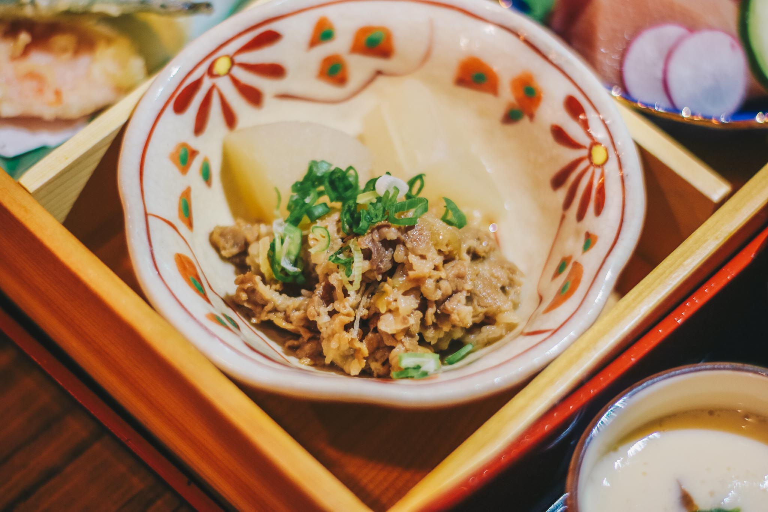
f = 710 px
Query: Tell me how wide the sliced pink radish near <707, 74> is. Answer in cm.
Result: The sliced pink radish near <707, 74>: about 2.4 cm.
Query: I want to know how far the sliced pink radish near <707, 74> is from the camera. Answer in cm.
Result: About 19.8 cm.
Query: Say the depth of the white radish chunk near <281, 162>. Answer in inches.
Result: I'd estimate 6.4 in.
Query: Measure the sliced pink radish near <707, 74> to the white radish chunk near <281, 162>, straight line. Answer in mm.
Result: The distance is about 122 mm.
